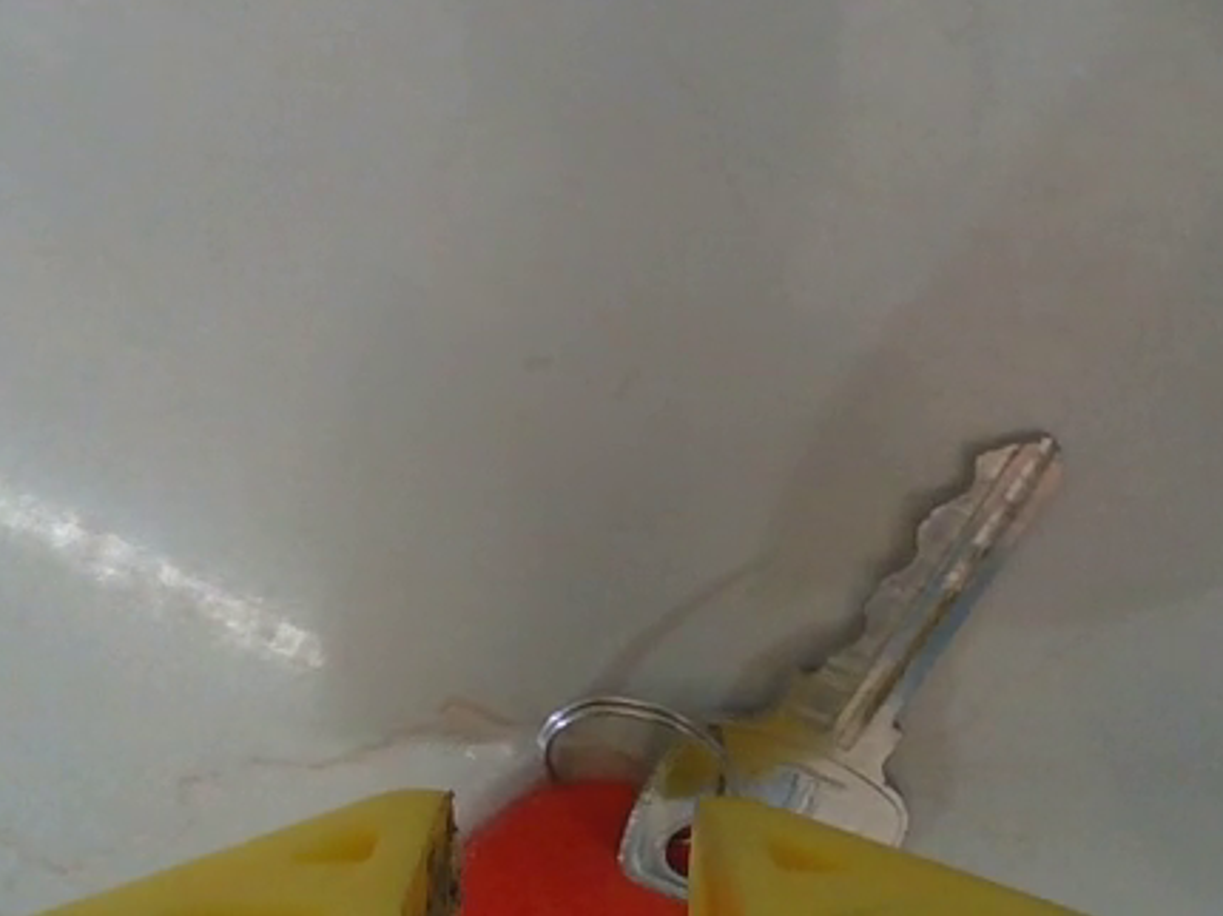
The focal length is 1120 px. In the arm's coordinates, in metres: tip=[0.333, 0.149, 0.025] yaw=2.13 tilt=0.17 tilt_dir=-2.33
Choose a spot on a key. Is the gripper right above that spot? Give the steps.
Key: pixel (812, 749)
Spot straight below the gripper: (577, 771)
Offset right in the image ≈ 0.021 m
Offset up in the image ≈ 0.003 m
Image right, in the arm's axes = (cos(yaw), sin(yaw)) = (cos(2.13), sin(2.13)) = (-0.531, 0.848)
Image up, in the arm's axes = (-sin(yaw), cos(yaw)) = (-0.848, -0.531)
Move = offset right × image right + offset up × image up = 0.021 × (-0.531, 0.848) + 0.003 × (-0.848, -0.531) = (-0.014, 0.016) m
Target = tip + move = (0.333, 0.149) + (-0.014, 0.016) = (0.319, 0.165) m
Length of the move = √((-0.014)² + 0.016²) = 0.021 m
Lined up (within 0.02 m)? 0.021 ≥ 0.02, so no
